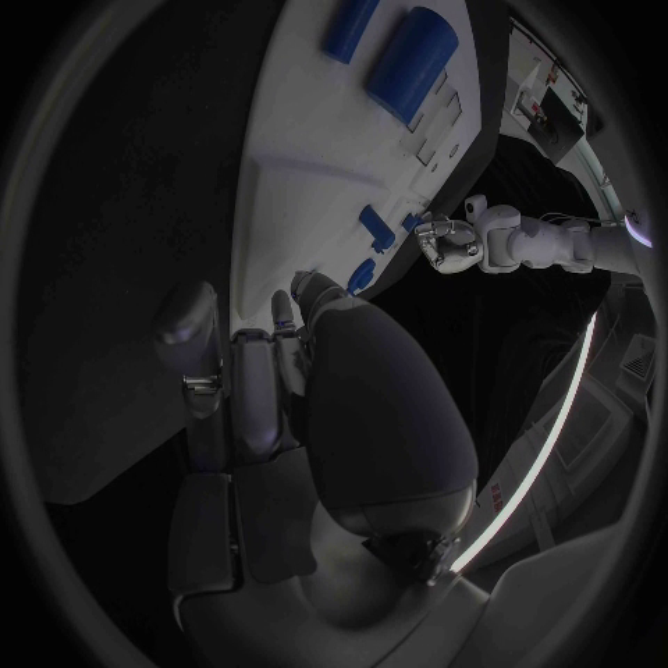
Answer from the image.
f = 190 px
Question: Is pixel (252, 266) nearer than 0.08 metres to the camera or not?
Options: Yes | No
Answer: No

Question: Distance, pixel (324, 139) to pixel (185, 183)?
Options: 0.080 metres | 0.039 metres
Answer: 0.080 metres

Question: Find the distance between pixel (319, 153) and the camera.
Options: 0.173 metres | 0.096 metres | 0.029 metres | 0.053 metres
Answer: 0.096 metres

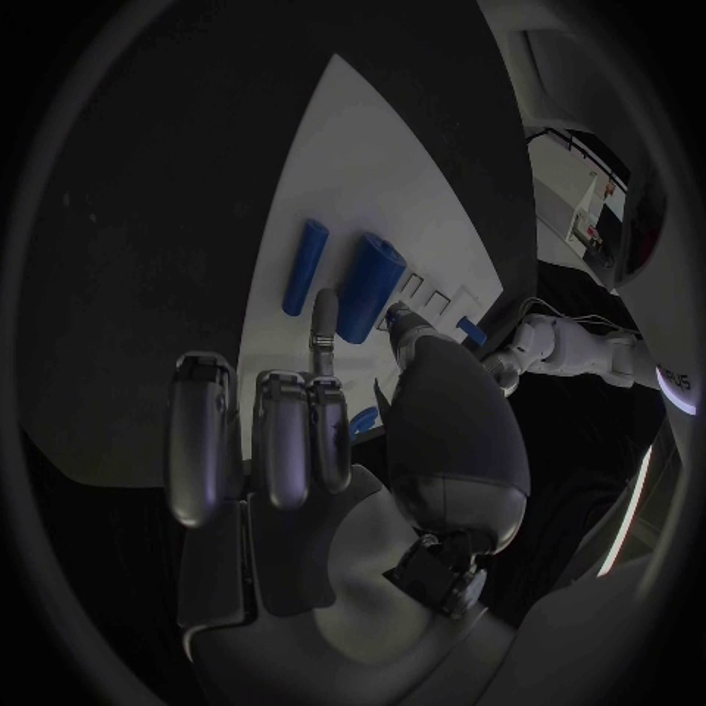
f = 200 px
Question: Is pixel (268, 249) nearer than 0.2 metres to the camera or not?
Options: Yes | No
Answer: Yes

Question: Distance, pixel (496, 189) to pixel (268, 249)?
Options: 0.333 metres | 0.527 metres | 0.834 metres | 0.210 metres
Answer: 0.210 metres

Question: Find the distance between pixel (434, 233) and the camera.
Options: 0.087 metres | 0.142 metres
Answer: 0.142 metres

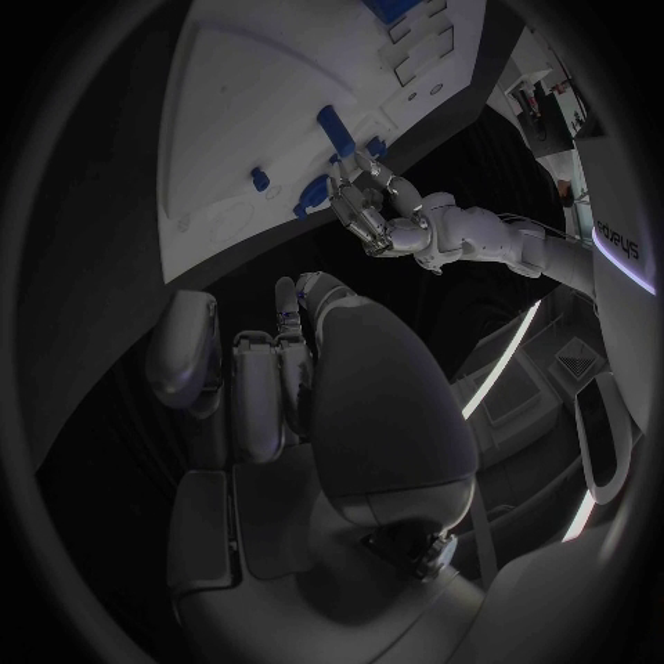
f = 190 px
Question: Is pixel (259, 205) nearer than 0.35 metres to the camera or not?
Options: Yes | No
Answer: Yes

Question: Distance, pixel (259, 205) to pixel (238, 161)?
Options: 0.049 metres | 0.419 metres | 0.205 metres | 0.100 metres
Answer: 0.100 metres

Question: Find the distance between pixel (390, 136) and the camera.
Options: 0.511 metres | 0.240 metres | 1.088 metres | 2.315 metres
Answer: 0.240 metres

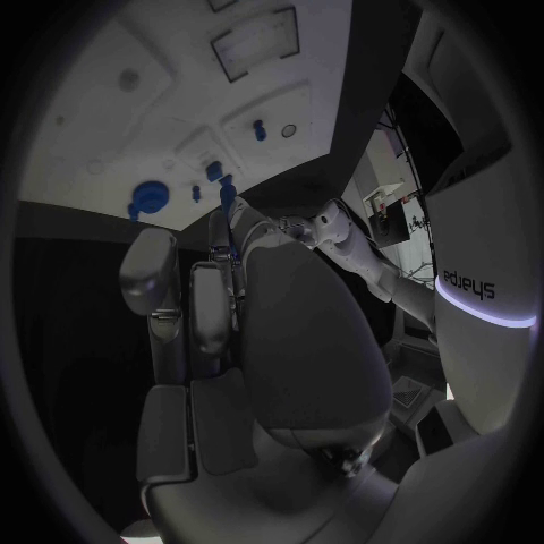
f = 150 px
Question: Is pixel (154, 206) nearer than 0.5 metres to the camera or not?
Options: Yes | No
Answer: Yes

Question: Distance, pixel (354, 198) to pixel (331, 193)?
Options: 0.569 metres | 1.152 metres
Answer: 1.152 metres

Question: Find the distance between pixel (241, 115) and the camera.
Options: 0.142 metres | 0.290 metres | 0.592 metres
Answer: 0.142 metres

